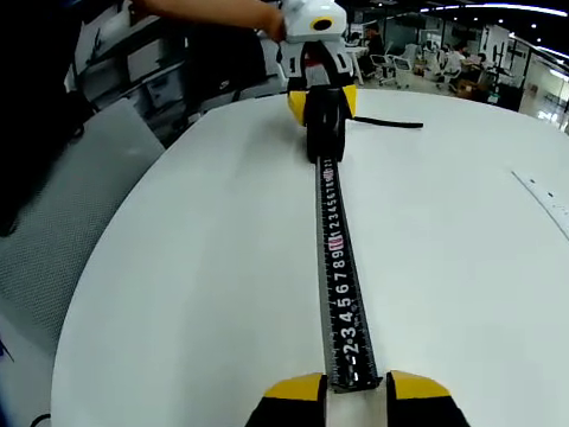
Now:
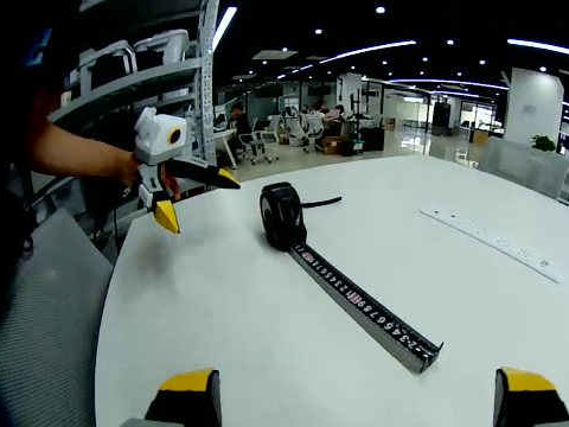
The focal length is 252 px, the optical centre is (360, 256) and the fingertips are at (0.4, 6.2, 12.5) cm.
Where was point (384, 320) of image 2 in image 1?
[345, 291]
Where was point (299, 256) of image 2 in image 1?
[320, 171]
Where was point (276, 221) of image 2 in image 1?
[313, 122]
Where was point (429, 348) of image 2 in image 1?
[366, 371]
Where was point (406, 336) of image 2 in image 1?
[353, 330]
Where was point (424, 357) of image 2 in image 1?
[353, 378]
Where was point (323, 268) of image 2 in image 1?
[332, 192]
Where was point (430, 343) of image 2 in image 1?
[372, 364]
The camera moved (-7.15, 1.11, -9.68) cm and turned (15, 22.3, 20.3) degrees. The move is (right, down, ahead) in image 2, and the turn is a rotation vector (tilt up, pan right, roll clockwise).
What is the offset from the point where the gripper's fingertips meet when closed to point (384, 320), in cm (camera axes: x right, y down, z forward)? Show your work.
In image 1: (345, 291)
Lens distortion: small
Without the rotation = (345, 291) rotated by (-15, -22.3, -20.3) degrees = (264, 392)
Disparity in x = 264 − 384 = -120 px
Pixels from centre = 264 − 360 = -96 px
Depth = (focal length × move right − pixels from centre × move ahead) ÷ disparity = (252 × (-7.15) − (-96) × (-9.68)) ÷ (-120) = (-1801.8 − 929.28) ÷ (-120) = -2731.08 ÷ (-120) = 22.8 cm
Right of the camera ≈ 2.2 cm
Down from the camera ≈ 6.0 cm
From the fingertips = (right, down, depth) − fingertips = (2.2, 6.0, 22.8) − (0.4, 6.2, 12.5) = (1.8, -0.2, 10.3) cm
Would closing now pinch that exact spot? no
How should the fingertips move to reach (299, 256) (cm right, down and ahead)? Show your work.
In image 1: (320, 171)
Lens distortion: small
Without the rotation = (320, 171) rotated by (-15, -22.3, -20.3) degrees = (193, 271)
Disparity in x = 193 − 299 = -106 px
Pixels from centre = 193 − 360 = -167 px
Depth = (focal length × move right − pixels from centre × move ahead) ÷ disparity = (252 × (-7.15) − (-167) × (-9.68)) ÷ (-106) = (-1801.8 − 1616.56) ÷ (-106) = -3418.36 ÷ (-106) = 32.2 cm
Right of the camera ≈ -8.1 cm
Down from the camera ≈ 0.1 cm
From the fingertips = (right, down, depth) − fingertips = (-8.1, 0.1, 32.2) − (0.4, 6.2, 12.5) = (-8.5, -6.1, 19.7) cm
Would closing now pinch that exact spot? no
